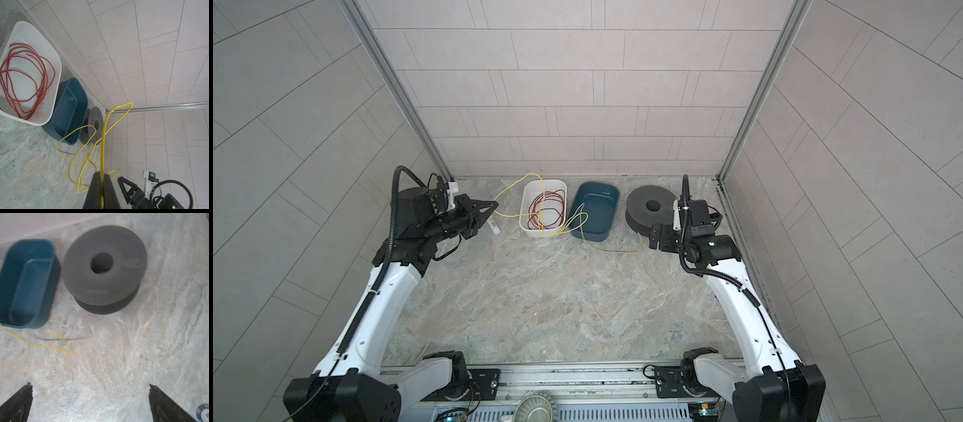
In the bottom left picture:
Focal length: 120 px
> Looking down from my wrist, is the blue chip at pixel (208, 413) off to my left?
No
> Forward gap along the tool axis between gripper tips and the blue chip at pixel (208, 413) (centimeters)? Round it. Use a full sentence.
Along the tool axis, the blue chip at pixel (208, 413) sits beyond the tool tip by 7 centimeters.
